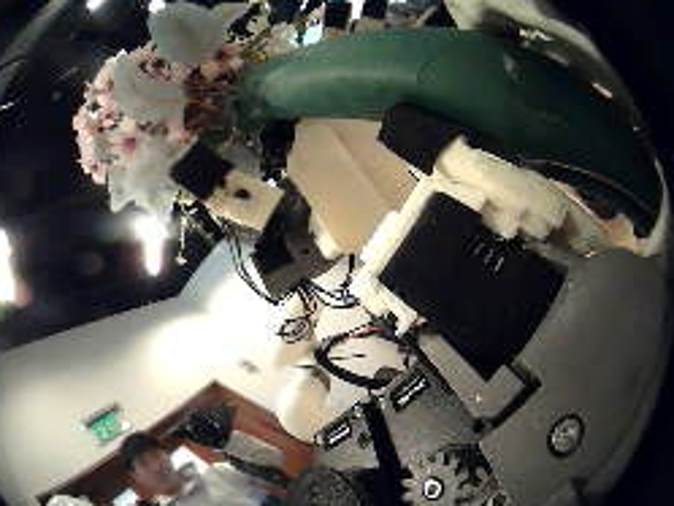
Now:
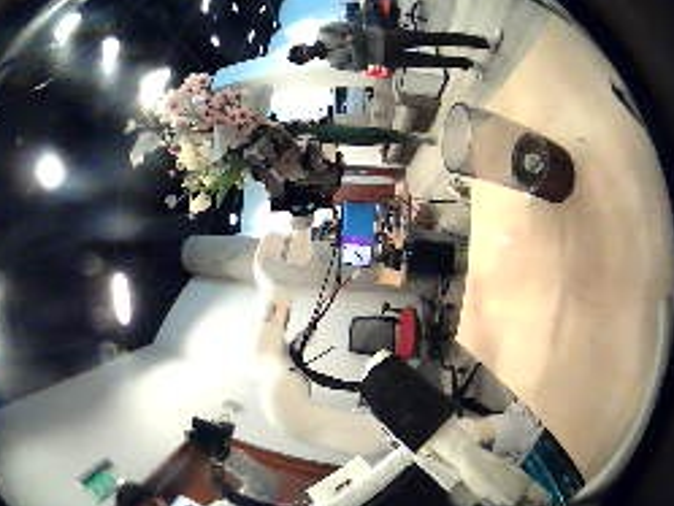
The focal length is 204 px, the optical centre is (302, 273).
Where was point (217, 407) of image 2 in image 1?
[232, 364]
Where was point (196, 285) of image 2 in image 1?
[227, 245]
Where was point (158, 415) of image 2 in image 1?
[173, 366]
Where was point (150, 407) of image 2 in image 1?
[167, 356]
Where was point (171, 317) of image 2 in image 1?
[200, 273]
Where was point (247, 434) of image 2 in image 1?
[257, 394]
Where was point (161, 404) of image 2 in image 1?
[178, 354]
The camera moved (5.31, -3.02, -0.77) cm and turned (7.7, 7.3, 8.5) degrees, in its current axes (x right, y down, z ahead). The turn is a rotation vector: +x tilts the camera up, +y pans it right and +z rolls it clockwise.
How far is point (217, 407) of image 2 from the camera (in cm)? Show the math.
Same point in image 1: (232, 364)
Lens distortion: too large to triangulate
Depth by eye ≈ 162.2 cm
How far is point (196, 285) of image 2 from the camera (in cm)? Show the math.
Same point in image 1: (227, 245)
Lens distortion: too large to triangulate
Depth by eye ≈ 316.0 cm
